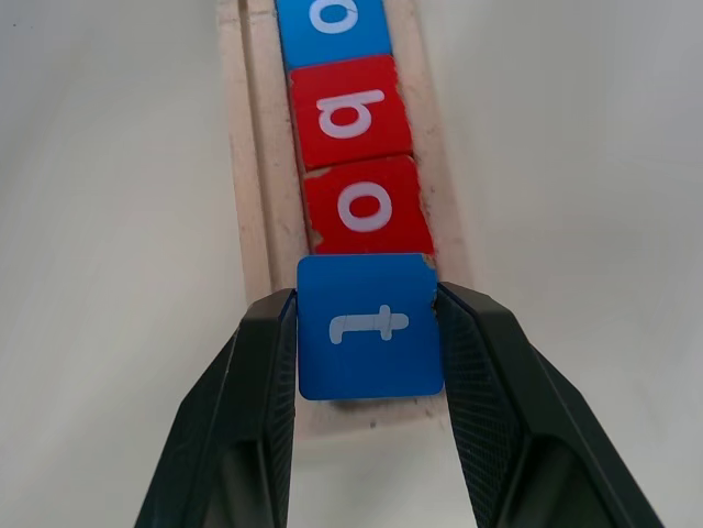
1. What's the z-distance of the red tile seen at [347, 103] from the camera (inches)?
4.5 inches
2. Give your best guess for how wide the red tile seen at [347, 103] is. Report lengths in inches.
1.1 inches
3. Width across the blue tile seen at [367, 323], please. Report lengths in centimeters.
3.0 centimeters
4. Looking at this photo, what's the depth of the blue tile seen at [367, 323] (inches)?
3.7 inches
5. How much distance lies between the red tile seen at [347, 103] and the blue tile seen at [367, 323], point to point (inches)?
2.3 inches
